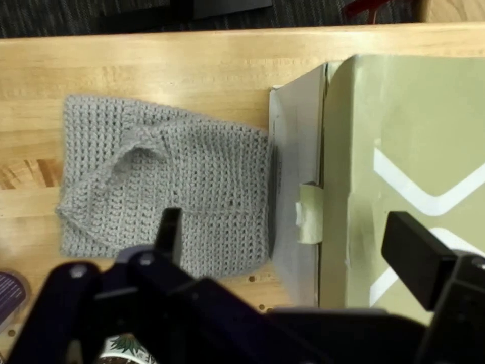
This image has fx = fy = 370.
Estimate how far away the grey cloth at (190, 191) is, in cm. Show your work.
Real size ≈ 18.1 cm
Endpoints: (62, 172), (267, 203)
Size in pixels = √((267 − 62)² + (203 − 172)²) = 207 px
Distance from the camera = focal length × real size ÷ size in pixels = 370 × 18.1 ÷ 207 = 32.4 cm
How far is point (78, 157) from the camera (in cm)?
32.3
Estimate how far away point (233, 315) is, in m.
0.084
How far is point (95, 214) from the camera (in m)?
0.324
